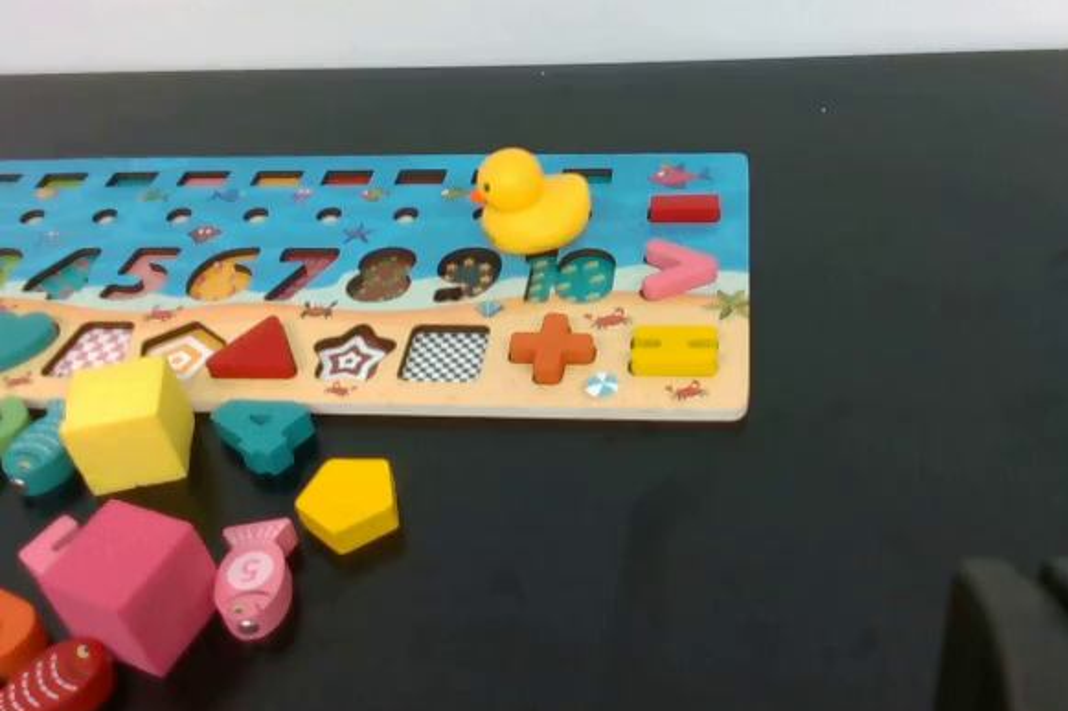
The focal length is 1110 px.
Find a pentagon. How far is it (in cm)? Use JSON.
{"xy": [350, 504], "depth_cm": 34.6}
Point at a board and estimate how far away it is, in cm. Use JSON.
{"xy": [368, 403], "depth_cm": 39.4}
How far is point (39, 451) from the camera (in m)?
0.379
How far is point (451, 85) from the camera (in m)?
0.595
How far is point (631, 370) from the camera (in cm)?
39.2
